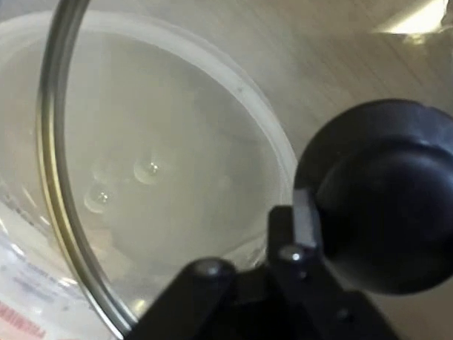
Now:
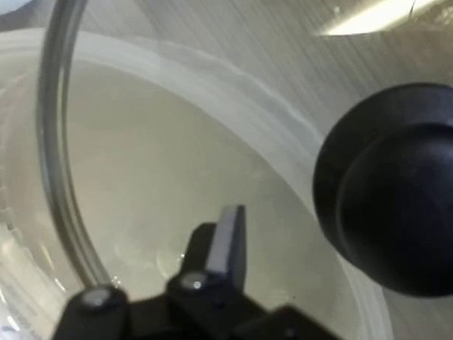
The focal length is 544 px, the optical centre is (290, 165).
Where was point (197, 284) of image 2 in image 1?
on the gripper
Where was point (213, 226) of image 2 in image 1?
on the gripper
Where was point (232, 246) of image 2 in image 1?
on the gripper
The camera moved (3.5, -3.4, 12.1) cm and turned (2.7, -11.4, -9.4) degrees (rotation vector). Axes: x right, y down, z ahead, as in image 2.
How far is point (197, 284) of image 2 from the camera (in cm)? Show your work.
In image 1: it moves with the camera, so can't triangulate
Depth by eye ≈ 11.3 cm
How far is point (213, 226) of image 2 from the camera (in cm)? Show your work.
In image 1: it moves with the camera, so can't triangulate
Depth by eye ≈ 14.4 cm
